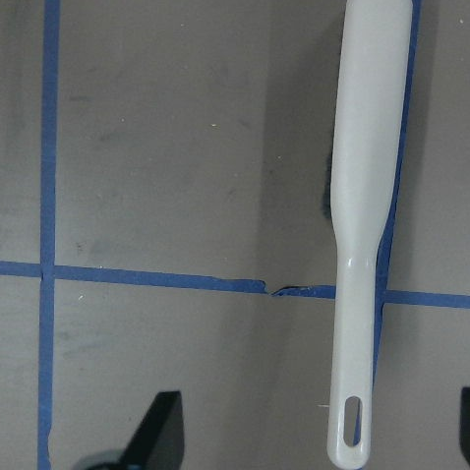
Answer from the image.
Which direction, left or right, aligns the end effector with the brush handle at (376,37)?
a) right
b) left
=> a
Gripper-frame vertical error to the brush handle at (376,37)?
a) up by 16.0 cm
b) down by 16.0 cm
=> a
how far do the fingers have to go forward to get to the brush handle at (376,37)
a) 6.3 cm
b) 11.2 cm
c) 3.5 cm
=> b
